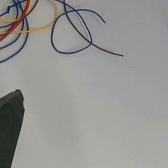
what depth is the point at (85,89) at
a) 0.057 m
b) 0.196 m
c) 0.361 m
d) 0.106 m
c
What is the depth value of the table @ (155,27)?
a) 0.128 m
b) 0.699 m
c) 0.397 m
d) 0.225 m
c
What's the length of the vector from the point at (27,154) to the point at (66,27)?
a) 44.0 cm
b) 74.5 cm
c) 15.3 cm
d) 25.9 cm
c
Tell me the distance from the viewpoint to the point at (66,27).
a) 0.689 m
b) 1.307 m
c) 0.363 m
c
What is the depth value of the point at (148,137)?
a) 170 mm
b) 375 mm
b
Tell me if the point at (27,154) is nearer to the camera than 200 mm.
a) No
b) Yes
a
